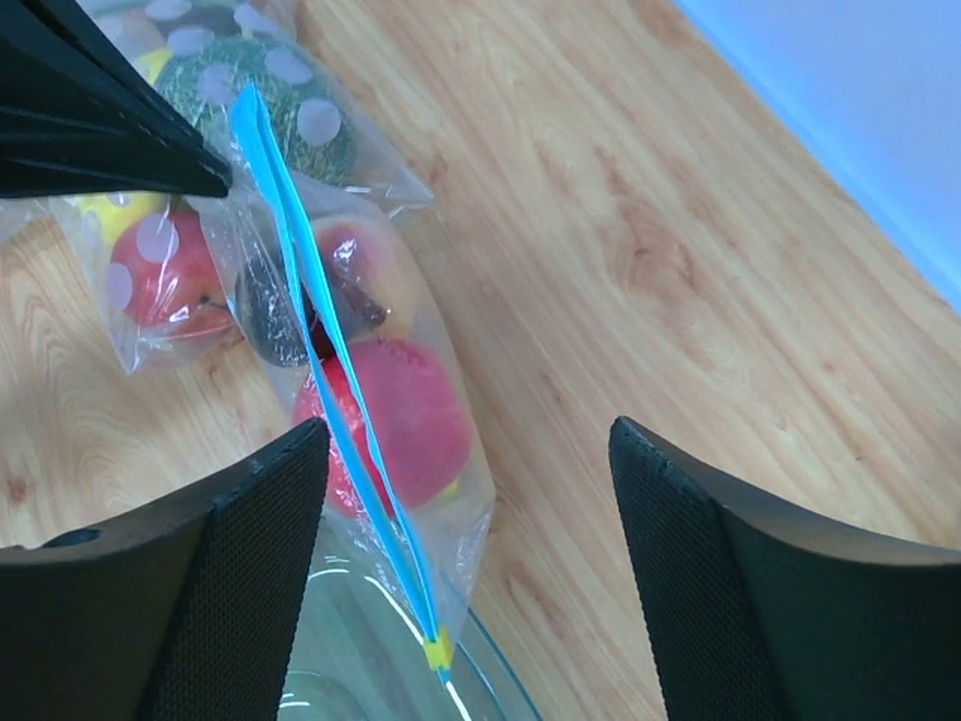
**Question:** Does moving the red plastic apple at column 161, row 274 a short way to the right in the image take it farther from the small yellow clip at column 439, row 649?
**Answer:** no

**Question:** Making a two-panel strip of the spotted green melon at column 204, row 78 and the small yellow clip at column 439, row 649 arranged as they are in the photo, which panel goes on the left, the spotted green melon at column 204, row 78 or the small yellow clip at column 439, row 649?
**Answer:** the spotted green melon

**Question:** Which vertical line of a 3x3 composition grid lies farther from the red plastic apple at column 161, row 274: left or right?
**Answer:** right

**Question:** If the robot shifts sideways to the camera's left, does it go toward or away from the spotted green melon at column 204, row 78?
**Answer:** toward

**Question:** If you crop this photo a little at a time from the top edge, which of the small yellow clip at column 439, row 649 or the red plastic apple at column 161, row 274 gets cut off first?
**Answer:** the red plastic apple

